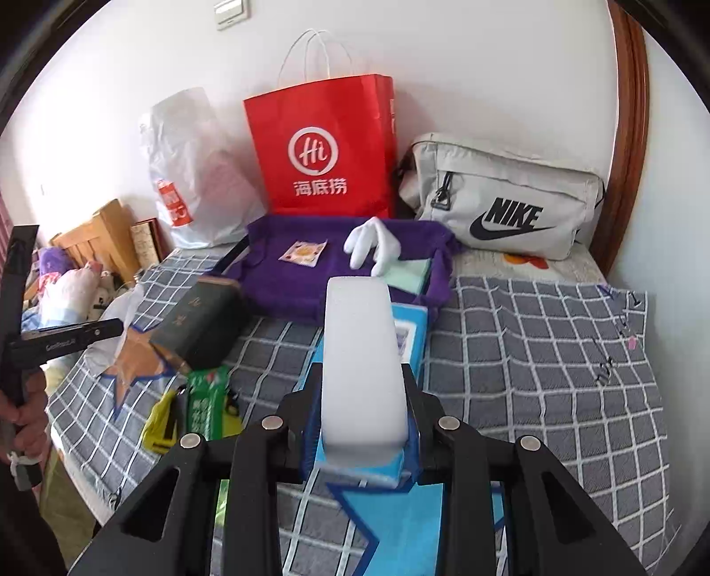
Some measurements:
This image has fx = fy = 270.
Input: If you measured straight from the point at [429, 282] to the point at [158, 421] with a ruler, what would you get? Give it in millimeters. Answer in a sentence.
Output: The 3D distance between the point at [429, 282] and the point at [158, 421] comes to 354 mm.
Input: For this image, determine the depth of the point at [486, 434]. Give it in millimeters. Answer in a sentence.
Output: The point at [486, 434] has a depth from the camera of 205 mm.
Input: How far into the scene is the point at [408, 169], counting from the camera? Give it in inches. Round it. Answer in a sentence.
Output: From the lens, the point at [408, 169] is about 18 in away.
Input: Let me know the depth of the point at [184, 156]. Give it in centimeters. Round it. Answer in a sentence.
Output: In this image, the depth of the point at [184, 156] is roughly 34 cm.
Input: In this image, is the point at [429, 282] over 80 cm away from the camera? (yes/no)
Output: No.
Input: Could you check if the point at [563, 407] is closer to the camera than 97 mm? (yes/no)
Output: No.
